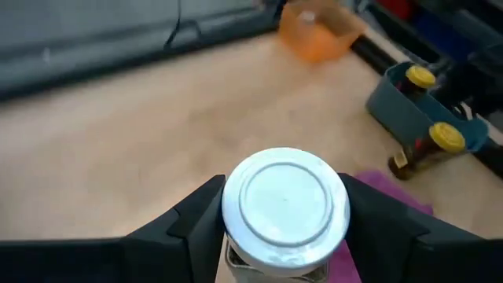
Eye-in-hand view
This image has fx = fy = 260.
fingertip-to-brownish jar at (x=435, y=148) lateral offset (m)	right: 0.26
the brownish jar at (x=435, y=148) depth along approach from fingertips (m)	0.26
